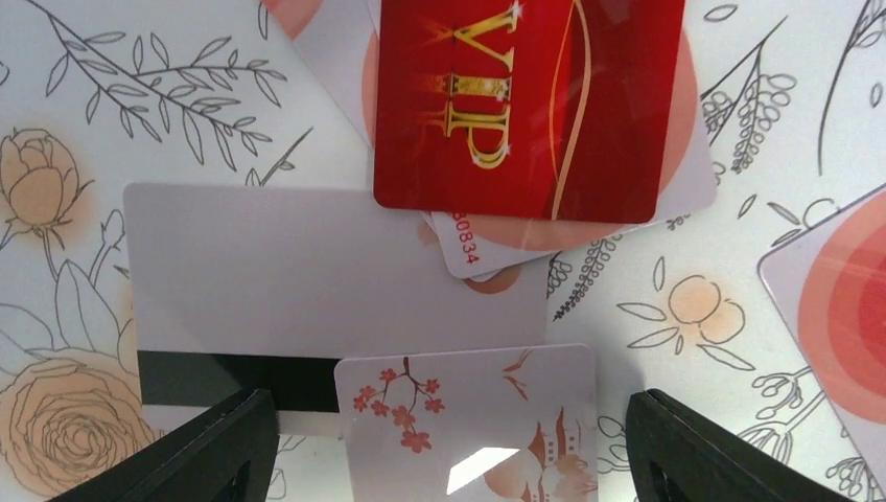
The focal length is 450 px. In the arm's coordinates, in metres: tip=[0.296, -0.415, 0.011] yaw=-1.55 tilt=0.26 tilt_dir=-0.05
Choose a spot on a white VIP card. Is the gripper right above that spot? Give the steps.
White VIP card: pixel (469, 424)
Going straight down, the gripper lands at: (453, 410)
Error right in the image ≈ 0.004 m
Error up in the image ≈ -0.003 m
Image right, in the arm's axes = (cos(yaw), sin(yaw)) = (cos(-1.55), sin(-1.55)) = (0.021, -1.000)
Image up, in the arm's axes = (-sin(yaw), cos(yaw)) = (1.000, 0.021)
Move = error right × image right + error up × image up = 0.004 × (0.021, -1.000) + (-0.003) × (1.000, 0.021) = (-0.003, -0.004) m
New position = tip + move = (0.296, -0.415) + (-0.003, -0.004) = (0.293, -0.419) m
Length of the move = √((-0.003)² + (-0.004)²) = 0.005 m
Lined up (within 0.02 m)? 0.005 < 0.02, so yes
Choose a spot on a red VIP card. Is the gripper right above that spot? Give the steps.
Red VIP card: pixel (527, 83)
Going straight down, the gripper lands at: (453, 410)
Error right in the image ≈ 0.014 m
Error up in the image ≈ 0.066 m
Image right, in the arm's axes = (cos(yaw), sin(yaw)) = (cos(-1.55), sin(-1.55)) = (0.021, -1.000)
Image up, in the arm's axes = (-sin(yaw), cos(yaw)) = (1.000, 0.021)
Move = error right × image right + error up × image up = 0.014 × (0.021, -1.000) + 0.066 × (1.000, 0.021) = (0.066, -0.013) m
New position = tip + move = (0.296, -0.415) + (0.066, -0.013) = (0.362, -0.428) m
Length of the move = √(0.066² + (-0.013)²) = 0.067 m
Lined up (within 0.02 m)? 0.067 ≥ 0.02, so no
